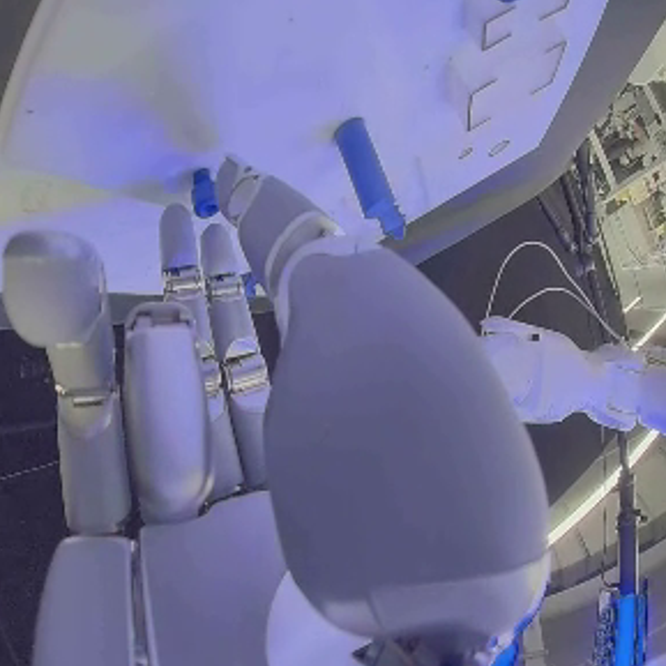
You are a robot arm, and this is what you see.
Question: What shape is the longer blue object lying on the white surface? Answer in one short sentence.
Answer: It is a long cylinder with a narrower tip at one end.

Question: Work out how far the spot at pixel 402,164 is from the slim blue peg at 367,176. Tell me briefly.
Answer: Around 11.0 cm.

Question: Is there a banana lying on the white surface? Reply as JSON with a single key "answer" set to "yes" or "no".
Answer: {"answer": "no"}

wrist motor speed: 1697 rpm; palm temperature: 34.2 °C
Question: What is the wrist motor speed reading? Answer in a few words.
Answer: 1697 rpm

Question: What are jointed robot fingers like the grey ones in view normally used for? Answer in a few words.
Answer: Gripping and handling objects

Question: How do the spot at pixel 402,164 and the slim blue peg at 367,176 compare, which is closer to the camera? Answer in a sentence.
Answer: That would be the slim blue peg at 367,176.

